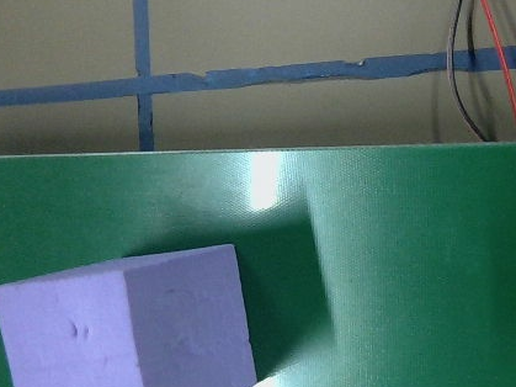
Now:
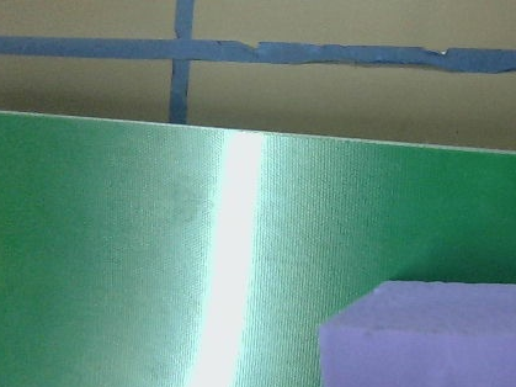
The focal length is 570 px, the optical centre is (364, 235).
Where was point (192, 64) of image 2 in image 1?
[154, 97]
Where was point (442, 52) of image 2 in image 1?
[360, 63]
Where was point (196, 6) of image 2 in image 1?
[151, 47]
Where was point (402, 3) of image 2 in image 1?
[321, 23]
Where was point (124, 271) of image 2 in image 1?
hidden
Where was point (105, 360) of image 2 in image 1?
hidden
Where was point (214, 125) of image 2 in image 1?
[177, 148]
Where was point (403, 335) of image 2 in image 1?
moved
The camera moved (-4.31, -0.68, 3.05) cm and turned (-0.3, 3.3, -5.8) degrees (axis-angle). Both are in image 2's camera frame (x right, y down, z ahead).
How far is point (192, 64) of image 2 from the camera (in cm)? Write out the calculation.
Match in image 1: (154, 97)
Lens distortion: small
With the camera's turn undone = (154, 97) rotated by (0.3, -3.3, 5.8) degrees = (131, 68)
Parallax in x = 131 - 192 = -61 px
Pixels from centre = 131 - 364 = -233 px
Depth = (focal length * move right - pixels from centre * move ahead) / parallax = (570 * (-4.31) - (-233) * 3.05) / (-61) = (-2456.7 - (-710.65)) / (-61) = -1746.05 / (-61) = 28.6 cm
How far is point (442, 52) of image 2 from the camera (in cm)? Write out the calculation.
Match in image 1: (360, 63)
Lens distortion: small
With the camera's turn undone = (360, 63) rotated by (0.3, -3.3, 5.8) degrees = (345, 58)
Parallax in x = 345 - 442 = -97 px
Pixels from centre = 345 - 364 = -19 px
Depth = (focal length * move right - pixels from centre * move ahead) / parallax = (570 * (-4.31) - (-19) * 3.05) / (-97) = (-2456.7 - (-57.95)) / (-97) = -2398.75 / (-97) = 24.7 cm
